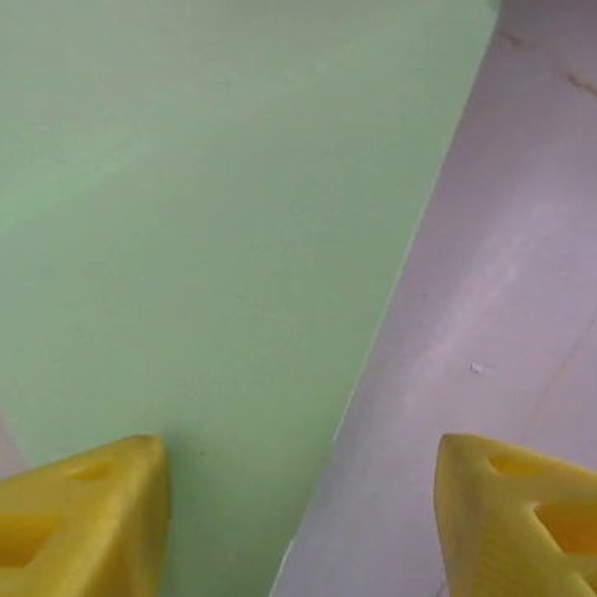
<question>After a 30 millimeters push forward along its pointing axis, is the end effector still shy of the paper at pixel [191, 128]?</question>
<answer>Yes</answer>
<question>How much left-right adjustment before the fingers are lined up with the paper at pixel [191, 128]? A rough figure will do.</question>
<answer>Measured sideways from the fingers, the position of the paper at pixel [191, 128] is 20 millimeters left.</answer>
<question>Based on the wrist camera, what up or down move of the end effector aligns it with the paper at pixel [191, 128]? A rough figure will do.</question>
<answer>In the wrist camera image, the vertical offset of the paper at pixel [191, 128] from the gripper's pointing line is 37 millimeters up.</answer>
